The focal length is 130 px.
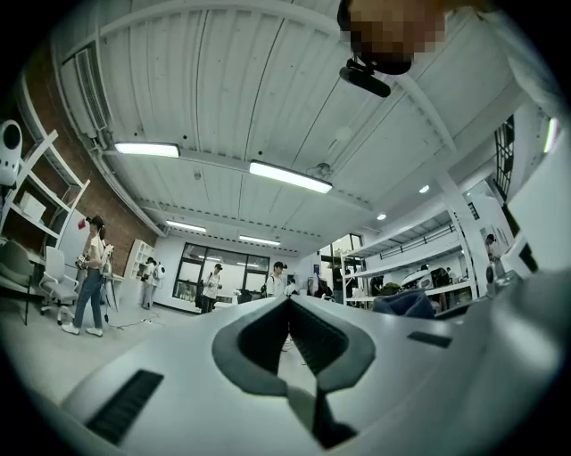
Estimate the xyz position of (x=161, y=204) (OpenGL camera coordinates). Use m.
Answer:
(-3.468, 0.677, -2.941)

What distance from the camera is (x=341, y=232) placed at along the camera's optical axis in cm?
389.5

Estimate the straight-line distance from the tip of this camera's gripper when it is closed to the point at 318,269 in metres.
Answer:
6.18

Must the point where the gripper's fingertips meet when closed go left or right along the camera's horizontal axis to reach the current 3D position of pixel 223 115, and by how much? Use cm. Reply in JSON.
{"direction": "left", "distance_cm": 78.0}

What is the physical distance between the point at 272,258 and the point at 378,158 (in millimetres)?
4682

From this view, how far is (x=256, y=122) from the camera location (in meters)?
1.40

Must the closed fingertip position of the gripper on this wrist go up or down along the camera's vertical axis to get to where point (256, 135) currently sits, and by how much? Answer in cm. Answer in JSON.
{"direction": "up", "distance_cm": 129.4}

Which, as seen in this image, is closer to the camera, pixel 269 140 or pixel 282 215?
pixel 269 140

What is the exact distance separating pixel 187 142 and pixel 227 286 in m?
4.37

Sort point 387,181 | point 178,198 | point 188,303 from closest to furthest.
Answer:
point 387,181, point 178,198, point 188,303

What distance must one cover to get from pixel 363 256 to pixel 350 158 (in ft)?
6.66

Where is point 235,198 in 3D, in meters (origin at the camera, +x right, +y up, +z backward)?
(-1.105, 0.663, -2.782)

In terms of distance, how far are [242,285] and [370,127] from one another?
533.4cm

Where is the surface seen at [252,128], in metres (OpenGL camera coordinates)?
(-0.423, 1.288, -1.468)

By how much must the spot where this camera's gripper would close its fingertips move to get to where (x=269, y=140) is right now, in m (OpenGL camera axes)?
(-0.225, 1.254, -1.512)

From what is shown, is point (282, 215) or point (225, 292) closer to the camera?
point (282, 215)

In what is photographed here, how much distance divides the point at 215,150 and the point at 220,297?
450.0 cm

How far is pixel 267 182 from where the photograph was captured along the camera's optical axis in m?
2.34

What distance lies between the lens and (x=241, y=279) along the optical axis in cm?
457.3

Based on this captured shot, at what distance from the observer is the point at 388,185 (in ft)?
6.99

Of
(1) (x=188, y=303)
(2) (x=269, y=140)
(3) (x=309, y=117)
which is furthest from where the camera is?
(1) (x=188, y=303)

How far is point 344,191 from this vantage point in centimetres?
242.8

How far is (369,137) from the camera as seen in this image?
4.698ft

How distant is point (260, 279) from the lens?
188.64 inches

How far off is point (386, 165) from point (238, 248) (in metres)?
5.08

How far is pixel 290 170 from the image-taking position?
1674mm
